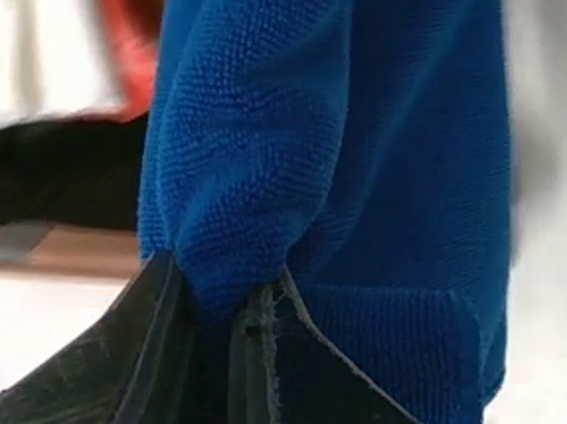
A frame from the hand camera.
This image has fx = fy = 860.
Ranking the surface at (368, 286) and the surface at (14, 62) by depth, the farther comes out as the surface at (14, 62).
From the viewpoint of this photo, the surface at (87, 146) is 40.0 centimetres away.
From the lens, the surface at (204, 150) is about 12.7 centimetres away.
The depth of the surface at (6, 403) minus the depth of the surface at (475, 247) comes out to -9.7 centimetres.
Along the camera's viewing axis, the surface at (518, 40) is 31.8 centimetres out.
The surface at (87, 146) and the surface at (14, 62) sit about 9.2 centimetres from each other.
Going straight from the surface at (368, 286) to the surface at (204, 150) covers 5.1 centimetres.
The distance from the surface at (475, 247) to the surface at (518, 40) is 16.2 centimetres.
